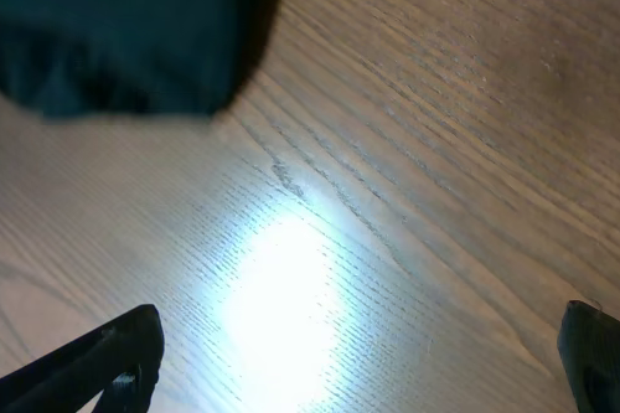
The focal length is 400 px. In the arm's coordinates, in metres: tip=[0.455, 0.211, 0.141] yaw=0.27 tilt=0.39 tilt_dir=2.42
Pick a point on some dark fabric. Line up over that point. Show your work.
Dark fabric: at (97, 39)
Where the gripper would land: (413, 221)
Offset right in the picture ~ -0.217 m
Offset up in the picture ~ 0.117 m
Picture right, in the arm's axes = (cos(yaw), sin(yaw)) = (cos(0.27), sin(0.27)) = (0.964, 0.267)
Picture up, in the arm's axes = (-sin(yaw), cos(yaw)) = (-0.267, 0.964)
Move = offset right * picture right + offset up * picture up = -0.217 * (0.964, 0.267) + 0.117 * (-0.267, 0.964) = (-0.240, 0.055) m
Target = tip + move = (0.455, 0.211) + (-0.240, 0.055) = (0.215, 0.266) m
Length of the move = sqrt((-0.240)**2 + 0.055**2) = 0.246 m
Lined up to begin with (within 0.02 m)? 0.246 >= 0.02, so no
